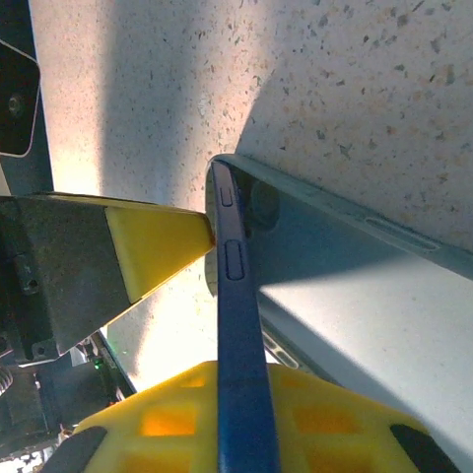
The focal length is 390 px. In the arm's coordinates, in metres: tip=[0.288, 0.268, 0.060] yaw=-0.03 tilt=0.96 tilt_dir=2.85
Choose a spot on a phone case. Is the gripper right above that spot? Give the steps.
Phone case: at (388, 315)
Going straight down, the gripper lands at: (373, 327)
Error right in the picture ≈ 0.005 m
Error up in the picture ≈ 0.006 m
Picture right, in the arm's axes = (cos(yaw), sin(yaw)) = (cos(-0.03), sin(-0.03)) = (1.000, -0.030)
Picture up, in the arm's axes = (-sin(yaw), cos(yaw)) = (0.030, 1.000)
Move = error right × picture right + error up × picture up = 0.005 × (1.000, -0.030) + 0.006 × (0.030, 1.000) = (0.005, 0.006) m
New position = tip + move = (0.288, 0.268) + (0.005, 0.006) = (0.293, 0.274) m
Length of the move = √(0.005² + 0.006²) = 0.008 m
Lined up (within 0.02 m)? 0.008 < 0.02, so yes
